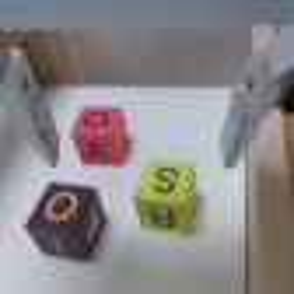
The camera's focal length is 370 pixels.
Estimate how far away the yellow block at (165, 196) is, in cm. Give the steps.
True span ≈ 4.1 cm
Opposite edges: (161, 226), (171, 163)
Span in the image = √((171 - 161)² + (226 - 163)²) = 64 px
Distance from the camera = focal length · true span / span in the image = 370 · 4.1 / 64 = 23.7 cm
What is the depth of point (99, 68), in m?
0.395
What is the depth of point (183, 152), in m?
0.302
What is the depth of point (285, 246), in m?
0.163
